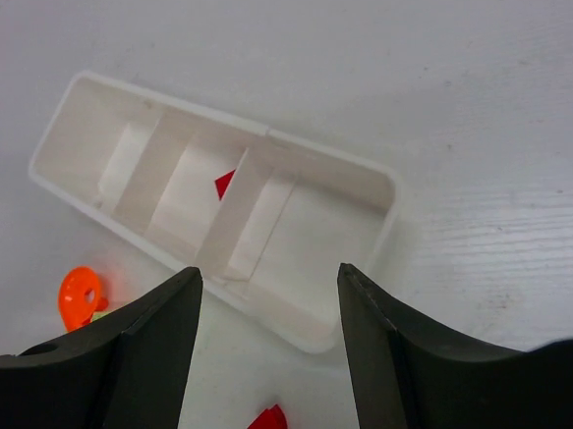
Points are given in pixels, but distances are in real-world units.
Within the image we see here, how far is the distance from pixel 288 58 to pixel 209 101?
76 mm

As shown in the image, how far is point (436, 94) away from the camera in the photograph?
0.253 m

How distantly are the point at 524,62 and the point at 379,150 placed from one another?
99 millimetres

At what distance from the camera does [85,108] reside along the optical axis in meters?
0.326

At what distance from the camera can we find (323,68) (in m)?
0.294

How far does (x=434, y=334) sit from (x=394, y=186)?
0.382ft

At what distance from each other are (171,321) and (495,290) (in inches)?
7.10

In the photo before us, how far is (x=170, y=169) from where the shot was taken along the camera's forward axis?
12.50 inches

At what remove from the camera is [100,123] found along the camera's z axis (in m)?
0.341

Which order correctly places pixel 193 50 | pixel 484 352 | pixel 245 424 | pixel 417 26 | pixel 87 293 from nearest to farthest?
pixel 484 352
pixel 245 424
pixel 417 26
pixel 87 293
pixel 193 50

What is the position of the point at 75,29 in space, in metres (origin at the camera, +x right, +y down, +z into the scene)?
(-0.243, -0.213, 0.445)

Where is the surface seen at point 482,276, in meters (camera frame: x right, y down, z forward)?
(0.109, 0.035, 0.216)

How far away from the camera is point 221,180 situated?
0.914 ft

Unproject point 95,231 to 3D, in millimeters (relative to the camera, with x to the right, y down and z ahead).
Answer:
(-173, 15, 348)

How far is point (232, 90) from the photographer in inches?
12.77

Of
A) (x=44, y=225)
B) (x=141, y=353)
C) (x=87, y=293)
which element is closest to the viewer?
(x=141, y=353)

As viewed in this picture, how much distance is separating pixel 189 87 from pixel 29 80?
0.251m

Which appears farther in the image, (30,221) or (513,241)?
(30,221)

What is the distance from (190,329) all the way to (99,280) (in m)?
0.240

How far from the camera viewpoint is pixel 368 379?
0.098 m

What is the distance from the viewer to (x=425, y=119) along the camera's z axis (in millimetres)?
252

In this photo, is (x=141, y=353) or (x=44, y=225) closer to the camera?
(x=141, y=353)

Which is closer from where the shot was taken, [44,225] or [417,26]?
[417,26]
